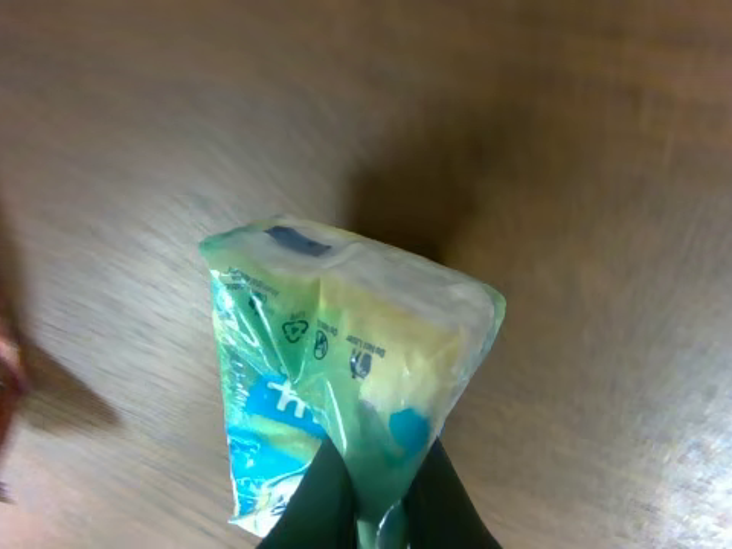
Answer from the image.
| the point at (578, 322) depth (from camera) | 9.8cm |
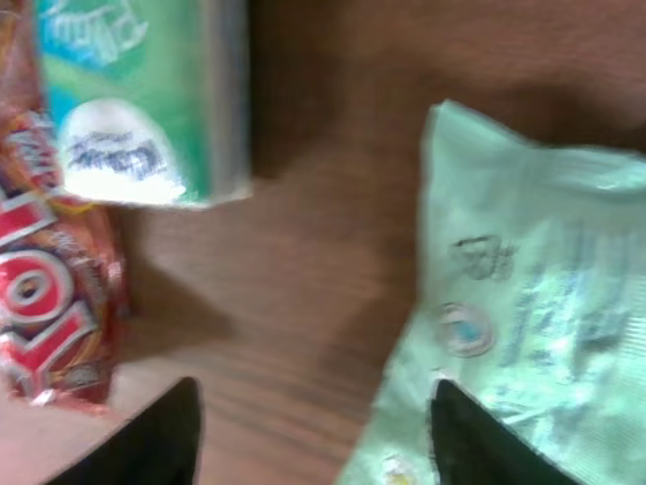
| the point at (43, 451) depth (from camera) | 20.8cm |
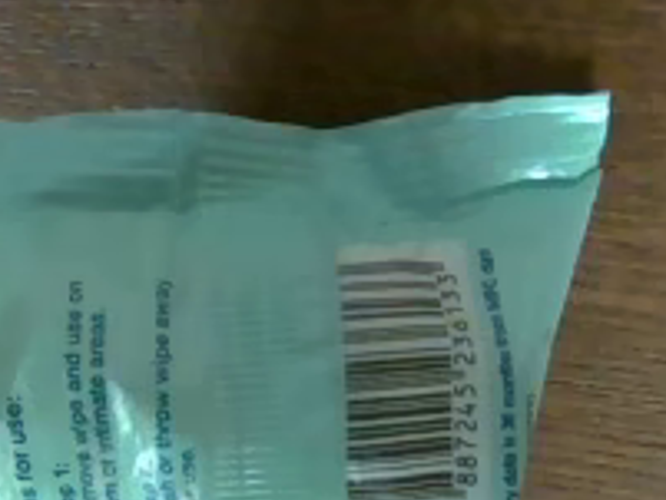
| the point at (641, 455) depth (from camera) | 12.8cm |
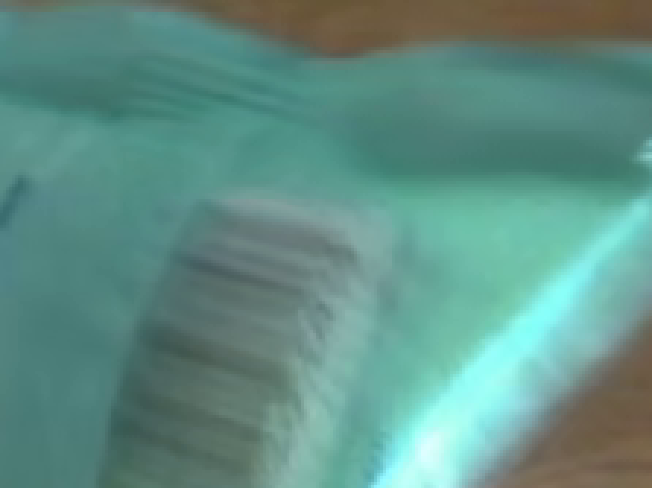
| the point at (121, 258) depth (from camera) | 10.6cm |
